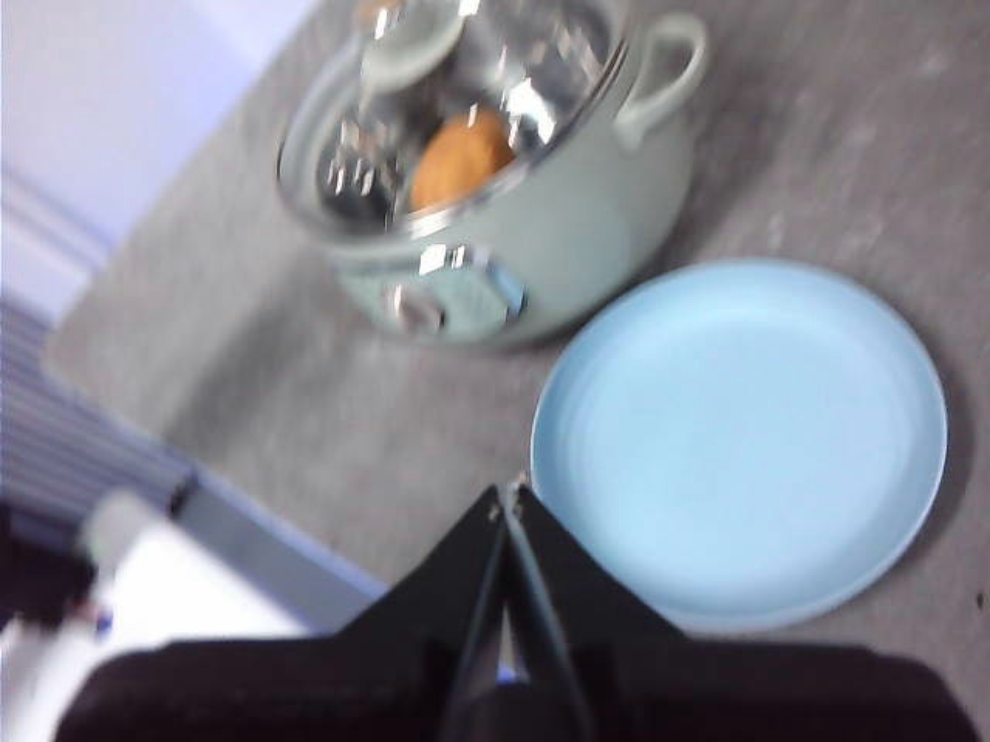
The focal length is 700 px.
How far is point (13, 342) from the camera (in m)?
1.347
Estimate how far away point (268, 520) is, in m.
0.491
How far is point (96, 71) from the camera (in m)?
1.163
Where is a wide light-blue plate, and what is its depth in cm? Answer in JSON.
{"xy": [740, 432], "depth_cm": 36.4}
